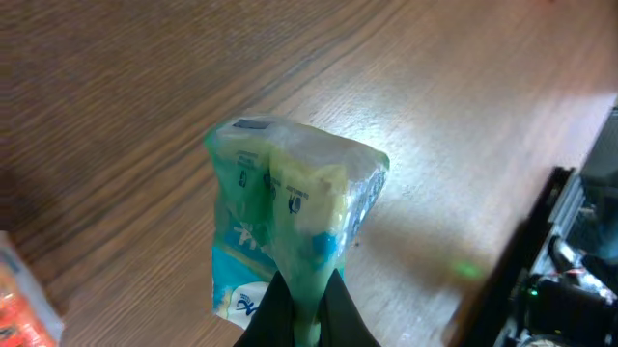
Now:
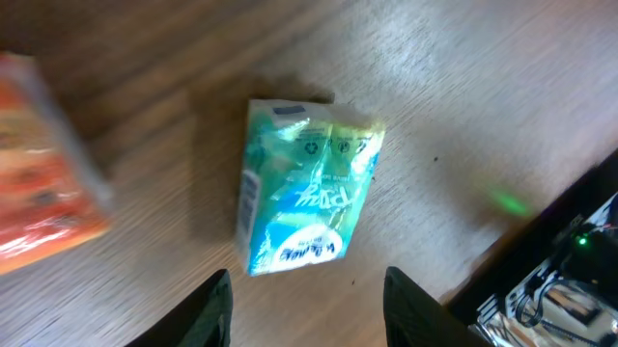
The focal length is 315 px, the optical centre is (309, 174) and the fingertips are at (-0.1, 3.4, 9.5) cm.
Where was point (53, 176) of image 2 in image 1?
[13, 316]
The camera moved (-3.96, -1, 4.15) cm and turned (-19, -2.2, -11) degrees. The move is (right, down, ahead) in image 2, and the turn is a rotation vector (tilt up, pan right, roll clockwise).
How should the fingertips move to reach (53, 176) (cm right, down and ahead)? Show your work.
Match in image 1: (13, 316)
Lens distortion: small
With the camera's turn undone = (13, 316) rotated by (19, 2.2, 11) degrees = (41, 150)
Parallax in y = 150 - 176 = -26 px
Pixels from centre = 150 - 174 = -24 px
Depth = (focal length * move down - pixels from centre * move ahead) / parallax = (315 * (-1) - (-24) * 4.15) / (-26) = (-315 - (-99.6)) / (-26) = -215.4 / (-26) = 8.3 cm
Right of the camera = (x - centre x) * depth / focal length = (53 - 309) * 8.3 / 315 = -6.7 cm
Down from the camera = (y - centre y) * depth / focal length = (176 - 174) * 8.3 / 315 = 0.1 cm
From the fingertips = (right, down, depth) - fingertips = (-6.7, 0.1, 8.3) - (-0.1, 3.4, 9.5) = (-6.6, -3.3, -1.2) cm
If I closed now, would that point be between the fingertips? no
